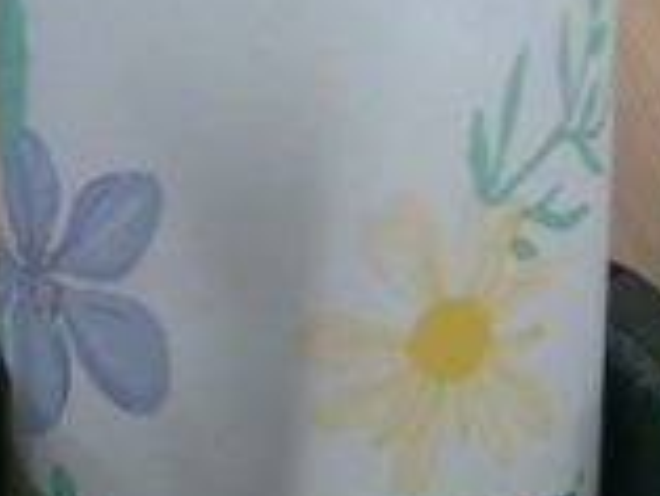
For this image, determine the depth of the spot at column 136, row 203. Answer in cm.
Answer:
It's 6.0 centimeters away.
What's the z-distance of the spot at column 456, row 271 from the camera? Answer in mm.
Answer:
It's roughly 63 millimeters from the lens.
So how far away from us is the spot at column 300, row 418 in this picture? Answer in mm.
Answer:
Estimated at 62 millimeters.
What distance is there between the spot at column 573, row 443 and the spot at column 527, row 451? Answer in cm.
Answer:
Roughly 0.6 centimeters in a straight line.
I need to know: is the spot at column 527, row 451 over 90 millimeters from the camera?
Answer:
nope
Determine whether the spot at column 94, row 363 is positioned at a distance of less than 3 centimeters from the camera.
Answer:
nope
